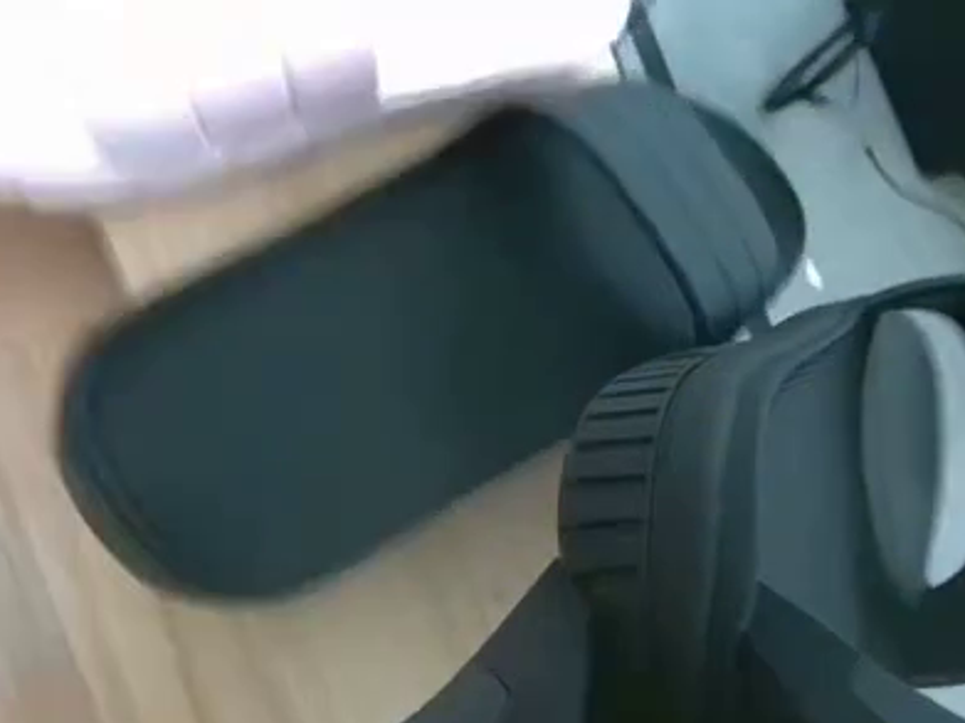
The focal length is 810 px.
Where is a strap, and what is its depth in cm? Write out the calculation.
Pixel: (635, 124)
Edge pixels: (602, 86), (755, 304)
Apparent span = √((755 − 602)² + (304 − 86)²) = 266 px
Real span ≈ 8.1 cm
Distance = focal length × real span ÷ apparent span = 810 × 8.1 ÷ 266 = 24.7 cm
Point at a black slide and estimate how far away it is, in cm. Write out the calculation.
Pixel: (371, 366)
Edge pixels: (355, 202), (502, 470)
Apparent span = √((502 − 355)² + (470 − 202)²) = 306 px
Real span ≈ 8.2 cm
Distance = focal length × real span ÷ apparent span = 810 × 8.2 ÷ 306 = 21.7 cm
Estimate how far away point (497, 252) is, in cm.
23.1
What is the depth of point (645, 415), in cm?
10.8
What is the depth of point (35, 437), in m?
0.22
